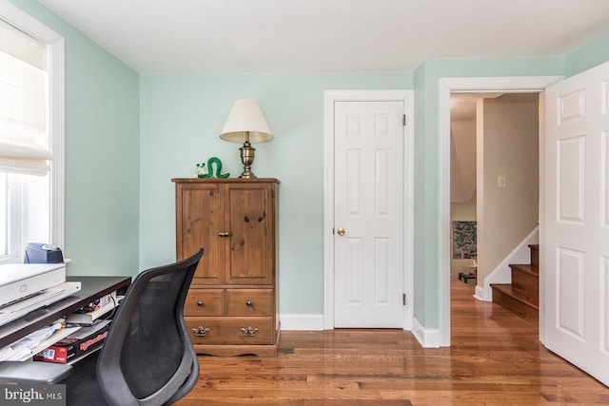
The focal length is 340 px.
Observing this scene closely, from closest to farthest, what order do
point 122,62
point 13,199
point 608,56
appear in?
point 13,199
point 608,56
point 122,62

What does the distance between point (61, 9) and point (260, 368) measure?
8.42ft

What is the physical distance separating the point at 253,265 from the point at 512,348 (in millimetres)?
2137

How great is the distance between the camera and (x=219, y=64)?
2.82 metres

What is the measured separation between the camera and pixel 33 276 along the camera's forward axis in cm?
135

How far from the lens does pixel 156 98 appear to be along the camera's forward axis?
120 inches

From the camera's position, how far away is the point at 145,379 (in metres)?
1.15

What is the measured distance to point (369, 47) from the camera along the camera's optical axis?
2.50m

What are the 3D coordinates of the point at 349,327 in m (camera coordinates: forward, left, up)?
(3.08, -0.41, -1.12)

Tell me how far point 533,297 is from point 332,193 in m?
2.26

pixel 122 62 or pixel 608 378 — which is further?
pixel 122 62

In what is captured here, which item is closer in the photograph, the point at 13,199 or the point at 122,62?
the point at 13,199

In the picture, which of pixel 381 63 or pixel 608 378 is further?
pixel 381 63

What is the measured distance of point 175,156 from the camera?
3051 millimetres

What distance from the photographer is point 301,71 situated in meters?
2.98

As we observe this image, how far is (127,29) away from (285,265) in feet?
6.99

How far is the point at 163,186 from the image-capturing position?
3.05 meters

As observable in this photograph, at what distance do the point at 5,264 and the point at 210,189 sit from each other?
4.11ft

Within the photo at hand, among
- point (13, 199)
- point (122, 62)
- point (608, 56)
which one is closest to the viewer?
point (13, 199)

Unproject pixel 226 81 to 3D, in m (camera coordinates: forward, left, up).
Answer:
(3.02, 0.69, 1.08)

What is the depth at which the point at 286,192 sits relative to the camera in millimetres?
3039

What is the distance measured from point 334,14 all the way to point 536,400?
2.58 m

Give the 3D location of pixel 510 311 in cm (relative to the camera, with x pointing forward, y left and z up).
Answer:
(358, -216, -114)
